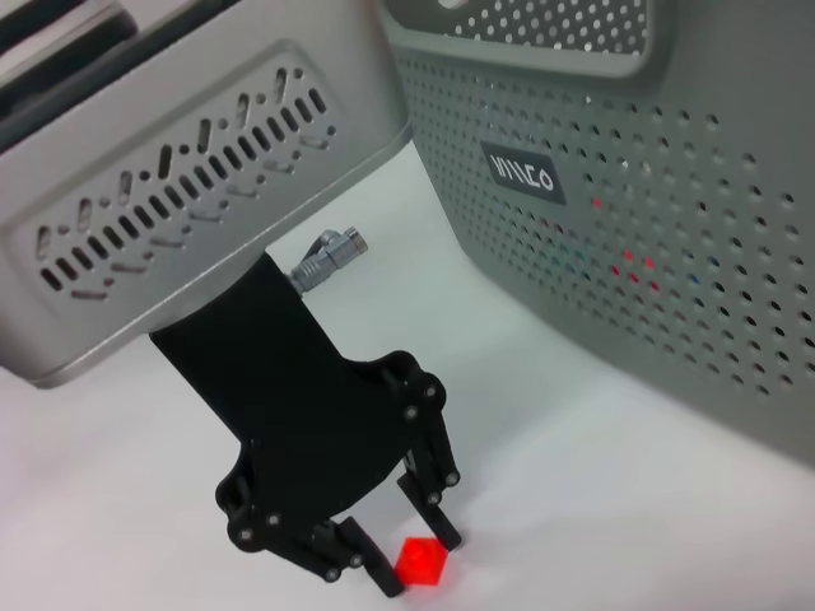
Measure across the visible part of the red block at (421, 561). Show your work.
Physical size ≈ 1.9 cm
Opposite edges: (397, 561), (446, 561)
Size in the image = 446 − 397 = 49 px
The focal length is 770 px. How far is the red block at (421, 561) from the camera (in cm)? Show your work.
Depth = focal length × physical size ÷ size in the image = 770 × 1.9 ÷ 49 = 29.9 cm
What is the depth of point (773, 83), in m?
0.184
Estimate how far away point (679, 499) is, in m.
0.288
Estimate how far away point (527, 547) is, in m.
0.297
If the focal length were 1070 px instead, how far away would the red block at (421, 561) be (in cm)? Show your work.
Depth = focal length × physical size ÷ size in the image = 1070 × 1.9 ÷ 49 = 41.5 cm
